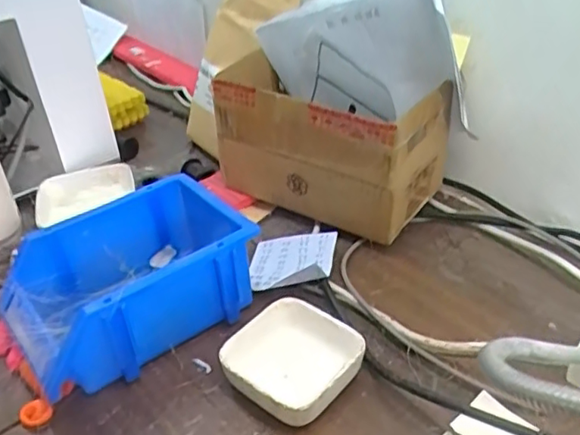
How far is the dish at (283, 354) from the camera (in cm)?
42.9
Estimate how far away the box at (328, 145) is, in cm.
57.8
